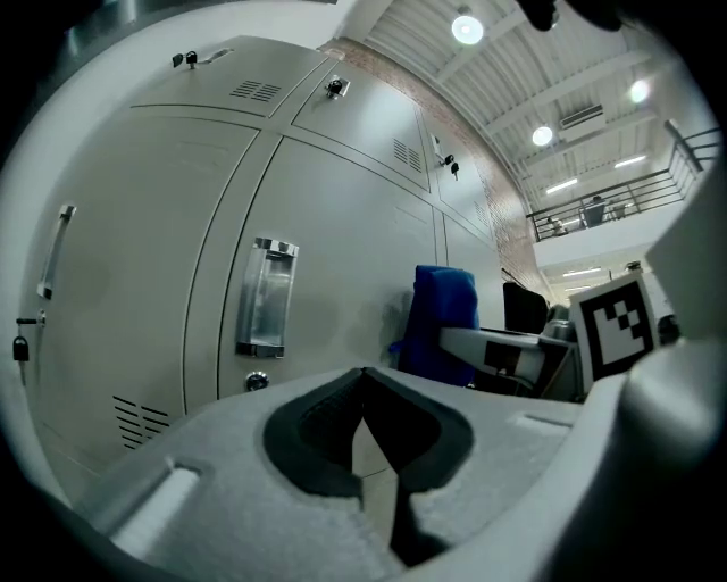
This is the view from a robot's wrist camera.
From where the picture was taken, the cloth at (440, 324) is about 16.7 cm away.
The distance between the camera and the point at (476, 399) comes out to 6.1 cm.
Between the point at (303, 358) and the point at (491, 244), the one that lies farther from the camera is the point at (491, 244).
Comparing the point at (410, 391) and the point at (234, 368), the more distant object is the point at (234, 368).
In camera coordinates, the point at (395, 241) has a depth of 22.3 cm.
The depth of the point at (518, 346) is 10.1 cm.
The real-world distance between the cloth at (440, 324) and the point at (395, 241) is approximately 12.1 cm.
